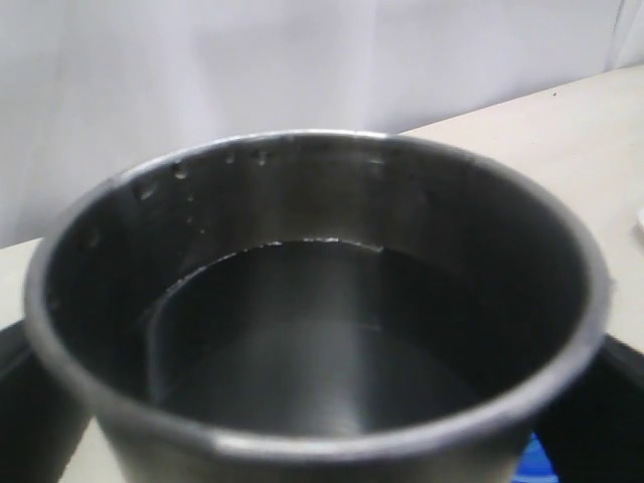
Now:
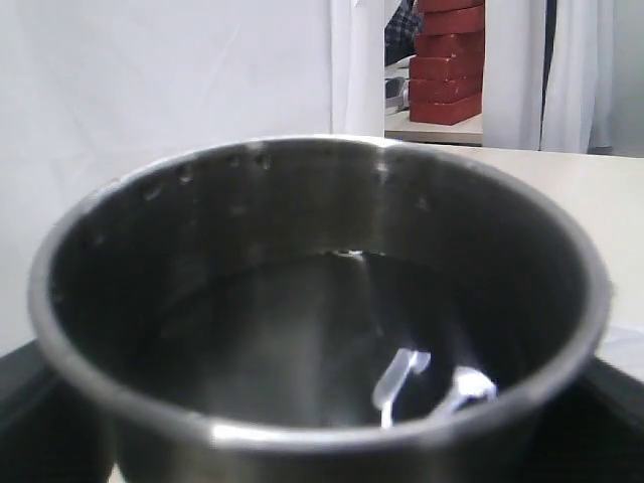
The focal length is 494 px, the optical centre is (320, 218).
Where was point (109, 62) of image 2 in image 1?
out of view
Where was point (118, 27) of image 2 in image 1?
out of view
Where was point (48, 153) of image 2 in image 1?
out of view
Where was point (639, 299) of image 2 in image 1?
out of view
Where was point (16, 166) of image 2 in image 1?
out of view
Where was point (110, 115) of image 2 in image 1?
out of view
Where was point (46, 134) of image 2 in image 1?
out of view
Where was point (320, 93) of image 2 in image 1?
out of view
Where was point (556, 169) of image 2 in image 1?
out of view
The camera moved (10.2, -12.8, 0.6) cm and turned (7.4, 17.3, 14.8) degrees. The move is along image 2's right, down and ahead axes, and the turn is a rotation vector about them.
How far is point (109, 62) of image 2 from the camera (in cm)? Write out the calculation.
Match in image 1: out of view, so can't triangulate
Depth ≈ 47.7 cm
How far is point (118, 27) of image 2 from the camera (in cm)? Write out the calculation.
Match in image 1: out of view, so can't triangulate
Depth ≈ 48.0 cm
